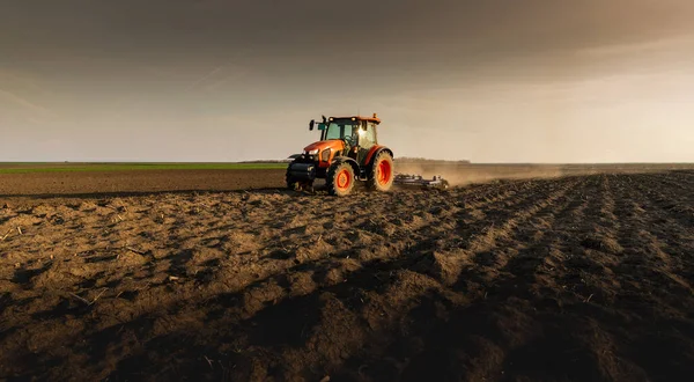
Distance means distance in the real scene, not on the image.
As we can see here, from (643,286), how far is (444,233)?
127 inches

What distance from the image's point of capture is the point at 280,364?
9.46 ft

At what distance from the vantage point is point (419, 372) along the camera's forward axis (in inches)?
110

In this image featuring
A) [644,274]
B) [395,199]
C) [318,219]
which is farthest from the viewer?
[395,199]

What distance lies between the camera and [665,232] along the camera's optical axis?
22.9 feet

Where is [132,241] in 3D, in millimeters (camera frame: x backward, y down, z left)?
(-6270, 841, 3585)

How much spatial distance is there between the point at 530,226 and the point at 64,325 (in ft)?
25.2

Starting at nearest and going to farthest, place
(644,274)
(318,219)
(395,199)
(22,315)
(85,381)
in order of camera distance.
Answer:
(85,381)
(22,315)
(644,274)
(318,219)
(395,199)

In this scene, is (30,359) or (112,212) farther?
(112,212)

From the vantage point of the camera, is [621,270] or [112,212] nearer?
[621,270]

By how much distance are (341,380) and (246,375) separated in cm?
70

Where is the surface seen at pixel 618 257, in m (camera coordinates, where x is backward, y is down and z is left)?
(-5.34, 0.95, -3.86)

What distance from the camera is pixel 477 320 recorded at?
3533mm

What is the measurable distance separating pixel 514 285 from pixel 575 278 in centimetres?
82

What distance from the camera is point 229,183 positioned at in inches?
882

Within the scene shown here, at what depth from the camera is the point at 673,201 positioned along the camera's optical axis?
11.2 metres

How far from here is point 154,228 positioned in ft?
23.8

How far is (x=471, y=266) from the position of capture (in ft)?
16.5

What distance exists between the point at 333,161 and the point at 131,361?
10.0 meters

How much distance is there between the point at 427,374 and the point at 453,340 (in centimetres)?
54

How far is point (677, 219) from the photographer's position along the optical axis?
8352mm

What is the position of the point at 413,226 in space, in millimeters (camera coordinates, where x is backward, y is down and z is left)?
(-7660, 720, -1358)
